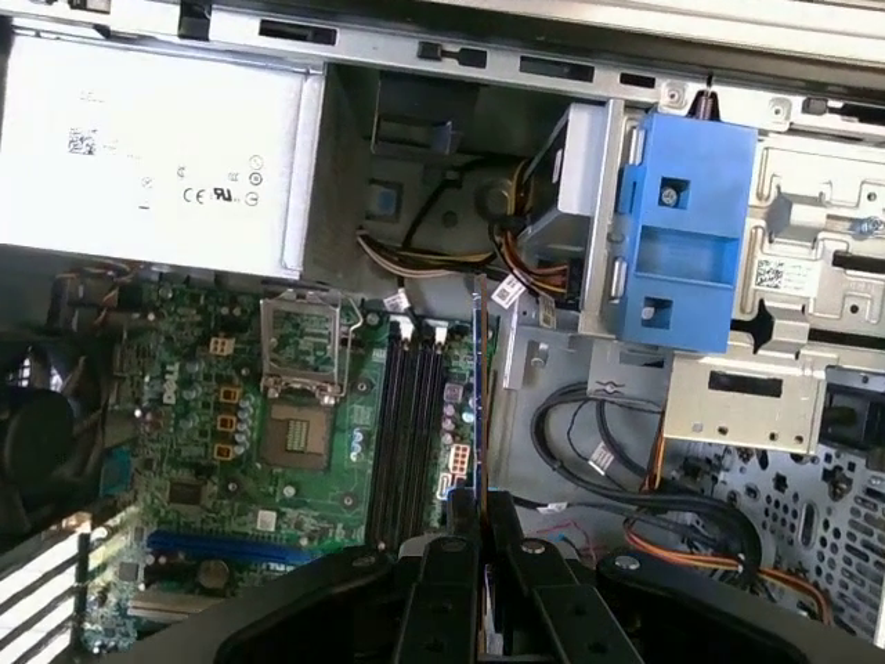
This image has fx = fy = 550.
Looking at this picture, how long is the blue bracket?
It's 3.2 in long.
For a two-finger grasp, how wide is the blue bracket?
It measures about 1.7 in.
